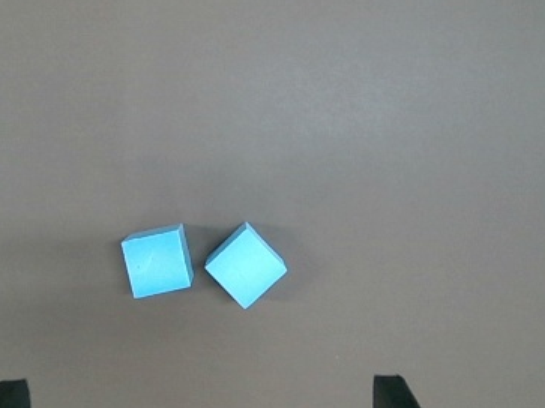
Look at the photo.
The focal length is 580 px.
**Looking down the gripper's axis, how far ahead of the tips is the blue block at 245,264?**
~42.8 centimetres

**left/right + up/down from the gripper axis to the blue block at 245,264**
right by 1.9 centimetres, down by 8.1 centimetres

